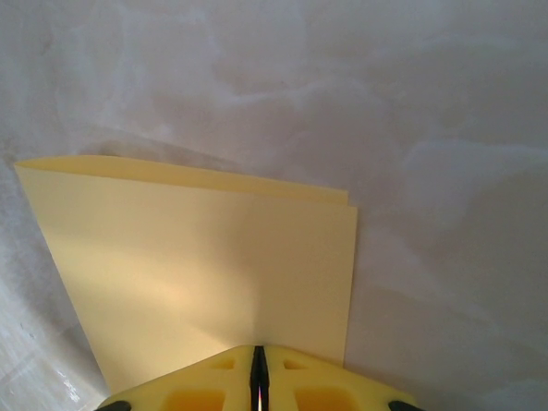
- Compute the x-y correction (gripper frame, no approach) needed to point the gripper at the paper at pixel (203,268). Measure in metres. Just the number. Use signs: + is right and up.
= (-0.014, 0.025)
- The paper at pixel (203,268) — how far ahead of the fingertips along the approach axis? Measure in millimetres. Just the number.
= 6
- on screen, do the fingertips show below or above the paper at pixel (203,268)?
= below
